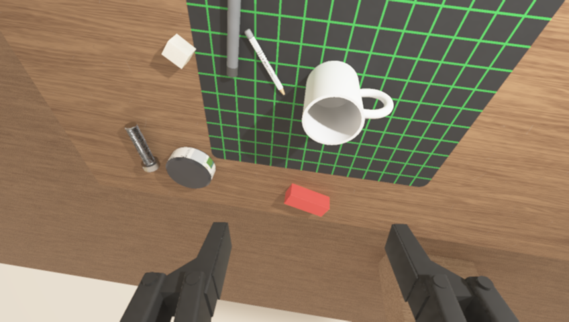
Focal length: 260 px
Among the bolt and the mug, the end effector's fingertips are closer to the mug.
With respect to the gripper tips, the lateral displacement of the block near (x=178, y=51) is 15 centimeters to the left.
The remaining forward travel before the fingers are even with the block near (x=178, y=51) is 26 centimeters.
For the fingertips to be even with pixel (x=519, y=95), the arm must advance 25 centimeters.
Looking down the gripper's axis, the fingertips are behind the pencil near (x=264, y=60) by 27 centimeters.
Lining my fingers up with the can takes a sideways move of 18 centimeters to the left.
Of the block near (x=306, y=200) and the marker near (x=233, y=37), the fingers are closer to the marker.
